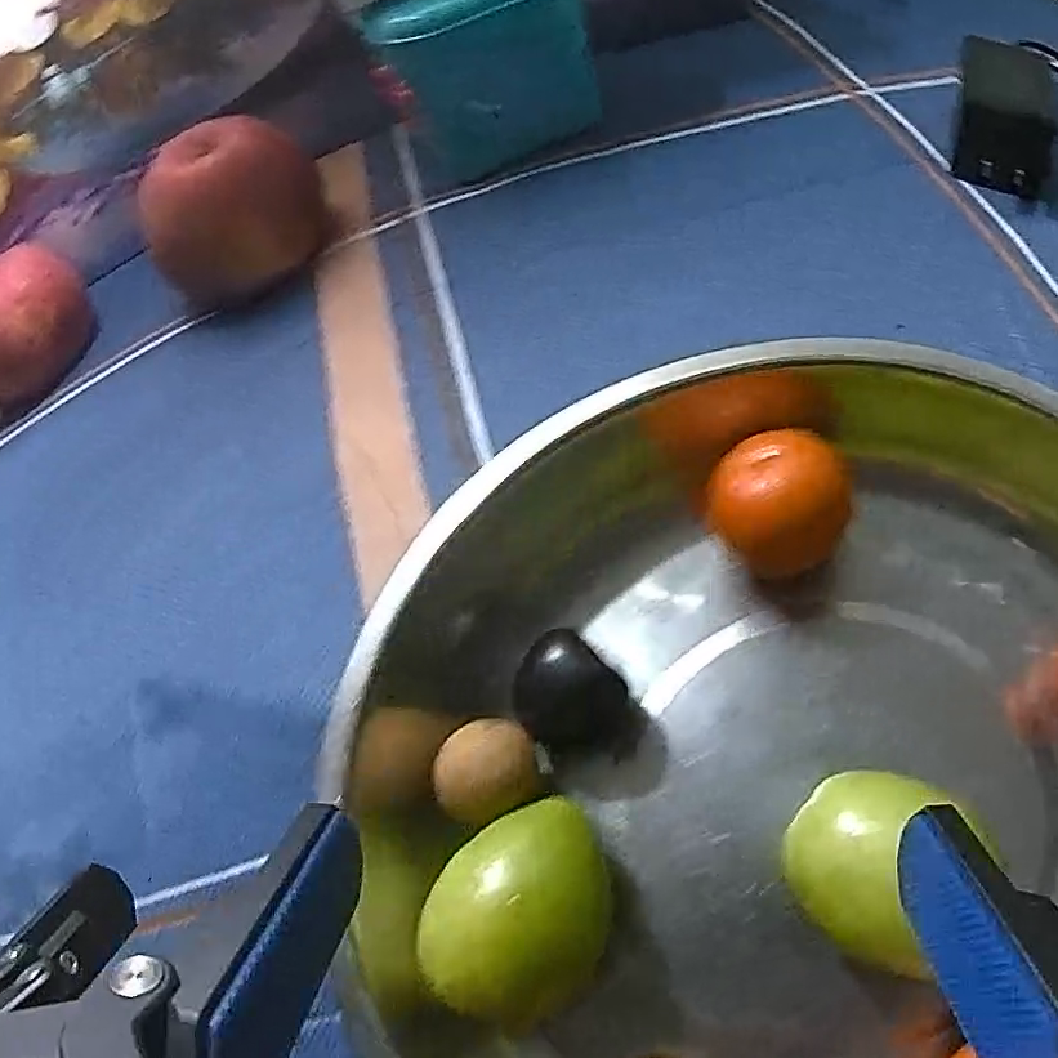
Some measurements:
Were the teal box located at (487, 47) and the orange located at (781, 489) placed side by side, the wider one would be the teal box.
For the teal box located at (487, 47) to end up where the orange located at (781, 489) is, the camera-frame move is 87 mm right, 179 mm down and 55 mm back.
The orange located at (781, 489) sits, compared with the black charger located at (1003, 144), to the left in the photo.
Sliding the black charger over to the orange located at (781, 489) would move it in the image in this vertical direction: down.
